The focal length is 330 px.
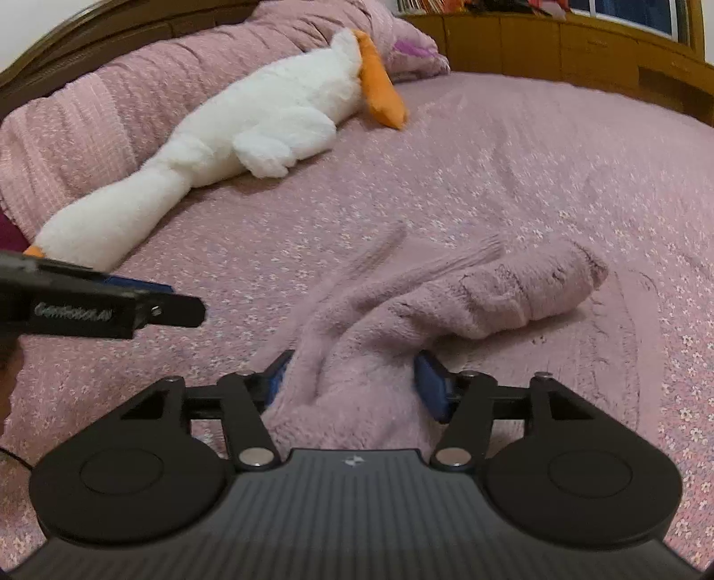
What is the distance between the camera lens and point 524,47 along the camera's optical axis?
151.4 centimetres

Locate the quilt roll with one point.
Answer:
(76, 121)

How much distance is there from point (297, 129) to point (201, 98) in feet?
0.909

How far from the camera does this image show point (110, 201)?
0.370m

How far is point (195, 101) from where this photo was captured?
574 millimetres

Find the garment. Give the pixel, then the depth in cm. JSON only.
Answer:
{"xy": [446, 303], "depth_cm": 13.5}

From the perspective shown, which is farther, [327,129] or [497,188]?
[327,129]

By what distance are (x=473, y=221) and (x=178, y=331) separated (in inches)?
12.77

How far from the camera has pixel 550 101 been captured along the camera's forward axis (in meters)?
0.733

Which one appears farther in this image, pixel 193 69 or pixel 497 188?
pixel 193 69

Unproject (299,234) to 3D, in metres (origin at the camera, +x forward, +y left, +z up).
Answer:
(0.381, 0.066, 0.052)

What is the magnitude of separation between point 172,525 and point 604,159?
0.636 m

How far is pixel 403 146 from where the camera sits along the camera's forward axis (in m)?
0.545

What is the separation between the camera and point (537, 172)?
1.332ft

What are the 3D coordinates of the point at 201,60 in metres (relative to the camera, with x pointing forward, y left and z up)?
(0.555, 0.339, 0.476)

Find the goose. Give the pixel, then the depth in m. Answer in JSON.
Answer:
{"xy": [249, 125], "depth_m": 0.499}

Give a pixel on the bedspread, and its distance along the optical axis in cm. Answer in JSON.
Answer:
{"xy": [535, 169], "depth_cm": 41.5}

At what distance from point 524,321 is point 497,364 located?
23mm

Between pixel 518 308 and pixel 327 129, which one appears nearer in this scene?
pixel 518 308

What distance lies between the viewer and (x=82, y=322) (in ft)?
0.321

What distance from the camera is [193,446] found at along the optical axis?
0.178ft
